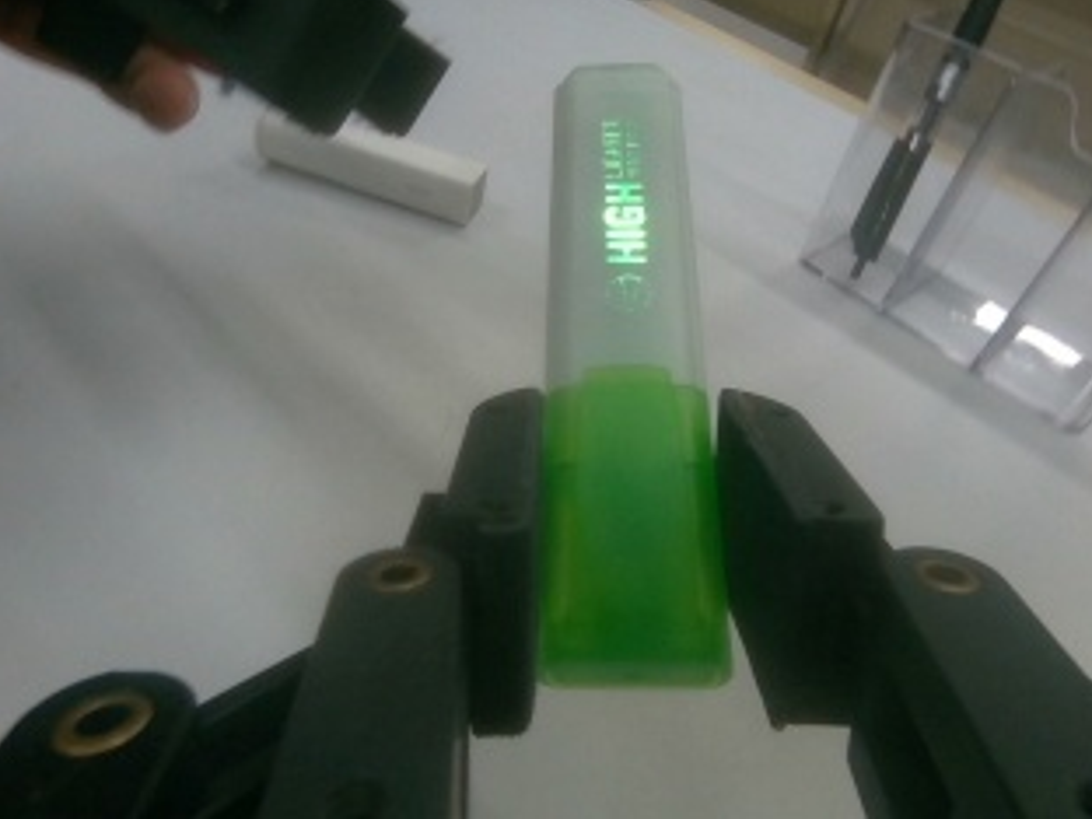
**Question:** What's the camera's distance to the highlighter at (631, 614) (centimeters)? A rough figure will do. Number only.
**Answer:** 8

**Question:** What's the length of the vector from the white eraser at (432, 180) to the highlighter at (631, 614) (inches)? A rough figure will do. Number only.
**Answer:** 10

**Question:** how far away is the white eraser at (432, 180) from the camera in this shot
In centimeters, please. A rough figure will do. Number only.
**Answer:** 29

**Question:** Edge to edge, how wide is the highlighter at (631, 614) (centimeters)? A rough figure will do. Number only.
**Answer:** 2

